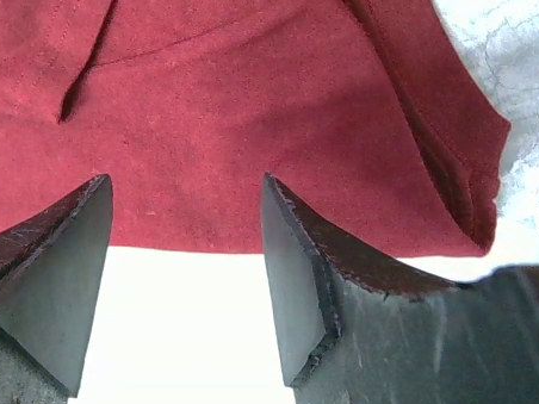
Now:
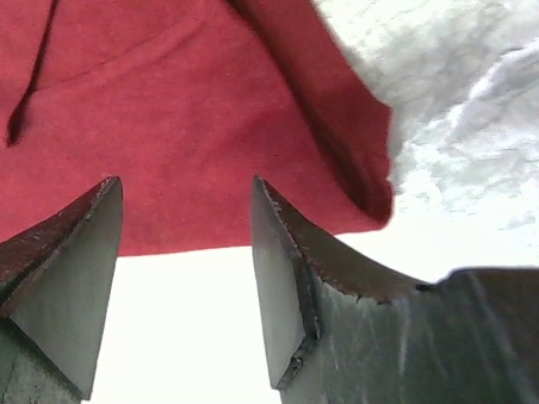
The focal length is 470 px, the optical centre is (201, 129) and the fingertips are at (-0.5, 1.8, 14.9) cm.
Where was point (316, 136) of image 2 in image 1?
[420, 147]
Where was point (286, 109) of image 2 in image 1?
[388, 114]
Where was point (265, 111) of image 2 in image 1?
[361, 114]
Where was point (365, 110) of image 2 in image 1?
[478, 122]
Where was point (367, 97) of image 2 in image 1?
[482, 108]
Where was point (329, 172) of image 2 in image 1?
[434, 189]
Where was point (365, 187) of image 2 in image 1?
[466, 208]
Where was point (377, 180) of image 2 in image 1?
[482, 201]
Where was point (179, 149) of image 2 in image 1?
[253, 145]
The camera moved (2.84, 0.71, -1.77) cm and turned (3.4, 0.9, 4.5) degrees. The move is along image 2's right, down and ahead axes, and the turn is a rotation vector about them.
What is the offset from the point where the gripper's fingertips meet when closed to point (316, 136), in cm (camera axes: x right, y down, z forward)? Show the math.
Match in image 1: (420, 147)
Lens distortion: small
Corrected for the turn = (420, 147) rotated by (-3.4, -0.9, -4.5) degrees = (414, 158)
Shift in x = 414 - 316 = 98 px
Pixels from centre = 414 - 201 = 213 px
Depth = (focal length × move right - pixels from centre × move ahead) / shift = (470 × 2.84 - 213 × (-1.77)) / 98 = (1334.8 - (-377.01)) / 98 = 1711.81 / 98 = 17.5 cm
Right of the camera = (x - centre x) × depth / focal length = (316 - 201) × 17.5 / 470 = 4.3 cm
Down from the camera = (y - centre y) × depth / focal length = (136 - 129) × 17.5 / 470 = 0.3 cm
Offset = (right, down, depth) - fingertips = (4.3, 0.3, 17.5) - (-0.5, 1.8, 14.9) = (4.8, -1.5, 2.6) cm
Between the fingers? no
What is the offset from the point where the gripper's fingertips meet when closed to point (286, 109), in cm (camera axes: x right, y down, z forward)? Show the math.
Match in image 1: (388, 114)
Lens distortion: small
Corrected for the turn = (388, 114) rotated by (-3.4, -0.9, -4.5) degrees = (379, 128)
Shift in x = 379 - 286 = 93 px
Pixels from centre = 379 - 201 = 178 px
Depth = (focal length × move right - pixels from centre × move ahead) / shift = (470 × 2.84 - 178 × (-1.77)) / 93 = (1334.8 - (-315.06)) / 93 = 1649.86 / 93 = 17.7 cm
Right of the camera = (x - centre x) × depth / focal length = (286 - 201) × 17.7 / 470 = 3.2 cm
Down from the camera = (y - centre y) × depth / focal length = (109 - 129) × 17.7 / 470 = -0.8 cm
Offset = (right, down, depth) - fingertips = (3.2, -0.8, 17.7) - (-0.5, 1.8, 14.9) = (3.7, -2.6, 2.8) cm
Between the fingers? no
